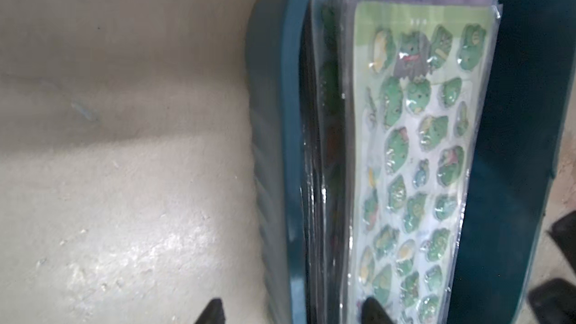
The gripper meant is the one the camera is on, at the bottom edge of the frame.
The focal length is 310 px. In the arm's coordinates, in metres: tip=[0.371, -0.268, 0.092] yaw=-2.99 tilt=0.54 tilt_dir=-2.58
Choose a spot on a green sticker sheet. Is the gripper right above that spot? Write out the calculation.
Green sticker sheet: at (417, 55)
Spot straight below the gripper: (228, 211)
Offset right in the image ~ 0.063 m
Offset up in the image ~ 0.071 m
Image right, in the arm's axes = (cos(yaw), sin(yaw)) = (cos(-2.99), sin(-2.99)) = (-0.989, -0.151)
Image up, in the arm's axes = (-sin(yaw), cos(yaw)) = (0.151, -0.989)
Move = offset right * image right + offset up * image up = 0.063 * (-0.989, -0.151) + 0.071 * (0.151, -0.989) = (-0.052, -0.080) m
New position = tip + move = (0.371, -0.268) + (-0.052, -0.080) = (0.319, -0.348) m
Length of the move = sqrt((-0.052)**2 + (-0.080)**2) = 0.095 m
Lined up (within 0.02 m)? 0.095 >= 0.02, so no
